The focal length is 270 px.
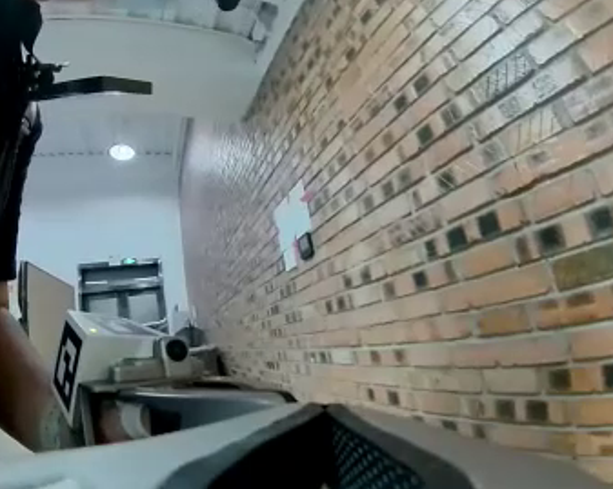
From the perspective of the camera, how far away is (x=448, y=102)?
0.526 meters

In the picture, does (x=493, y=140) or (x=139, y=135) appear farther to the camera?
(x=139, y=135)

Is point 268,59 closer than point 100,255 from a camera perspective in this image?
Yes

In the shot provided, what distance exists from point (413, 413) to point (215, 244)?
240.2 cm

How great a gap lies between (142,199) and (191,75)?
5.457m

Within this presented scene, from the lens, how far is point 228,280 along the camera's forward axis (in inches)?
89.39

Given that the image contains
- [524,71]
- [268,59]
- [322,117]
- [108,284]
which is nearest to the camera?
[524,71]

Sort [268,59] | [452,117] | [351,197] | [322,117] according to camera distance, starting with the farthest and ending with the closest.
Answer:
[268,59] > [322,117] > [351,197] > [452,117]

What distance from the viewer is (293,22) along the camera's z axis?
115.6cm

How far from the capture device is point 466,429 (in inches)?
18.67

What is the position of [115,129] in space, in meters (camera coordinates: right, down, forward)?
(-3.905, -2.390, 4.905)

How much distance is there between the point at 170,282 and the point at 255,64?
5.252 metres

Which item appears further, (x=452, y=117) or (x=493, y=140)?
(x=452, y=117)

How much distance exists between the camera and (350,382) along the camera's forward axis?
85.6cm

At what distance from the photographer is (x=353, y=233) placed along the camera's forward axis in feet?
2.705

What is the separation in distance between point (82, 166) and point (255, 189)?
6.403m

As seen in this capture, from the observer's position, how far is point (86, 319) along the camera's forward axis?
7.01 inches

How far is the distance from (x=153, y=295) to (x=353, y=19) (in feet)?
20.090

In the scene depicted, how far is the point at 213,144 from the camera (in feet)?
8.721

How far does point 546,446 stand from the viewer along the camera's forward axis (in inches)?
12.57

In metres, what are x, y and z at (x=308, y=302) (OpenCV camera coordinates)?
(0.006, 0.233, 1.080)

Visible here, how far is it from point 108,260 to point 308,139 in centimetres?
608.0

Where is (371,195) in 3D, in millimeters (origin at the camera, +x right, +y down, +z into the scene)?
(181, -139, 751)
